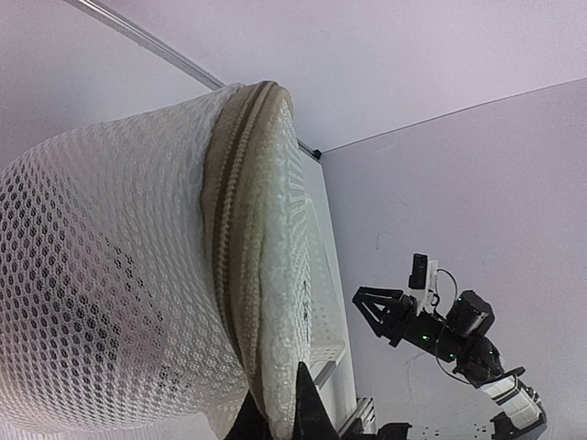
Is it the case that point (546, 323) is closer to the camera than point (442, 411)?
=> yep
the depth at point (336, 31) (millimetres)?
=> 479 mm
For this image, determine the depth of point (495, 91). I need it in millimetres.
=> 675 mm
